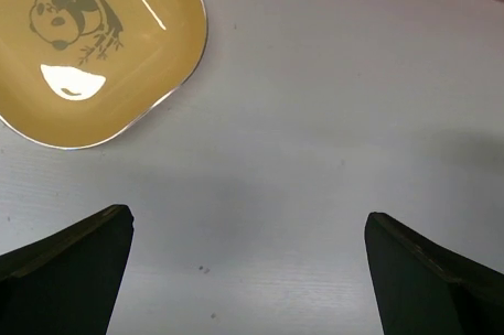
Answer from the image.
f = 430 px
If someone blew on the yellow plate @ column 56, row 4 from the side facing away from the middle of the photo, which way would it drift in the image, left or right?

right

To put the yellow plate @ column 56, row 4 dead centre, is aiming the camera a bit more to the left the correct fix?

yes

